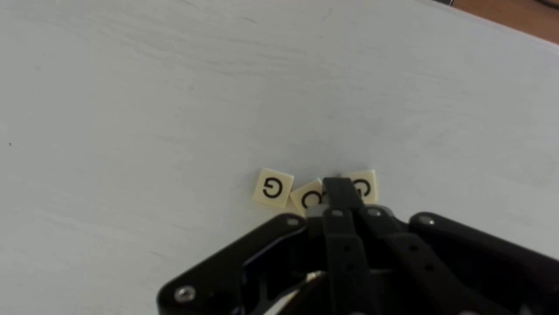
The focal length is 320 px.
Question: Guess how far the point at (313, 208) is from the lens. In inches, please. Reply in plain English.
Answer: Looking through the camera, the point at (313, 208) is about 6.5 in away.

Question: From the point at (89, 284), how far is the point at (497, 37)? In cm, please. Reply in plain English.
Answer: In the real scene, the point at (89, 284) and the point at (497, 37) are separated by 26.7 cm, point to point.

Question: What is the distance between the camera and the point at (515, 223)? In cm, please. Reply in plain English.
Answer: The estimated depth of the point at (515, 223) from the camera is 18.6 cm.

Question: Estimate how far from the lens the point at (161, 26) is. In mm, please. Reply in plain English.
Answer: The point at (161, 26) sits 169 mm from the camera.

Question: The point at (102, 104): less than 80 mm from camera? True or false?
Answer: False.

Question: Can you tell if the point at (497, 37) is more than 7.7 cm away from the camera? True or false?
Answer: True.

